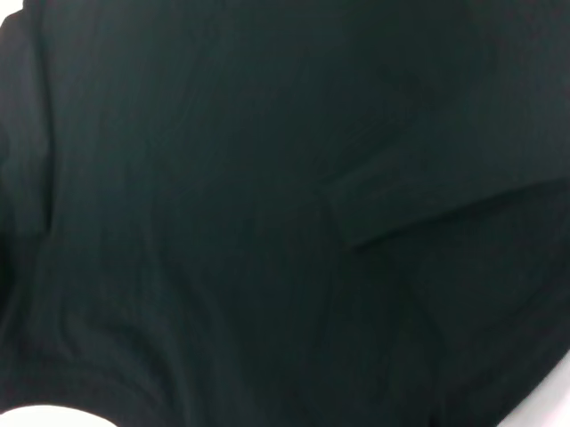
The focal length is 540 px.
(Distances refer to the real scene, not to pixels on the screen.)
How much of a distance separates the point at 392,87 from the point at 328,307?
10.6 centimetres

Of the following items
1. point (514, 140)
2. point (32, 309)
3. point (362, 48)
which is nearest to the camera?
point (514, 140)

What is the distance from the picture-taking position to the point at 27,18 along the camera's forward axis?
0.466 metres

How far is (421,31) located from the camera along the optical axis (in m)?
0.249

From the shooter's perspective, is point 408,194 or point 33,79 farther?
point 33,79

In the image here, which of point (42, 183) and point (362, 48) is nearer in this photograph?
point (362, 48)

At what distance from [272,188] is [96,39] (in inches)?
8.70

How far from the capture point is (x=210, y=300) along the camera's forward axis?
288 millimetres

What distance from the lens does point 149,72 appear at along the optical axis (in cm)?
36.1

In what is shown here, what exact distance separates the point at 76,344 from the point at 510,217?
270mm

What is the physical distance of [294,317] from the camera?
0.258 meters

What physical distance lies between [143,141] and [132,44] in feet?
0.265

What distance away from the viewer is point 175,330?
11.67 inches

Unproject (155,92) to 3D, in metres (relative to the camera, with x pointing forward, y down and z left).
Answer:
(0.352, -0.079, 0.088)

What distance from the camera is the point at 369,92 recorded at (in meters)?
0.257

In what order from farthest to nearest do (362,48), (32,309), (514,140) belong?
(32,309) > (362,48) > (514,140)

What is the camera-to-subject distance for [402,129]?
24.3 cm

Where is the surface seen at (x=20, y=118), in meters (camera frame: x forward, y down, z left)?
(0.434, -0.077, 0.215)

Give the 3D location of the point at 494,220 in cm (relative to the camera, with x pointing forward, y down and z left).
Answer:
(21.6, 0.2, -8.1)

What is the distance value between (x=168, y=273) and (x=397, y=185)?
145mm

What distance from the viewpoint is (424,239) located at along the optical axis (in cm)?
23.1

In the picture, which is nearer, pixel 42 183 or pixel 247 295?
pixel 247 295

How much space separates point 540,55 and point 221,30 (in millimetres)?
187
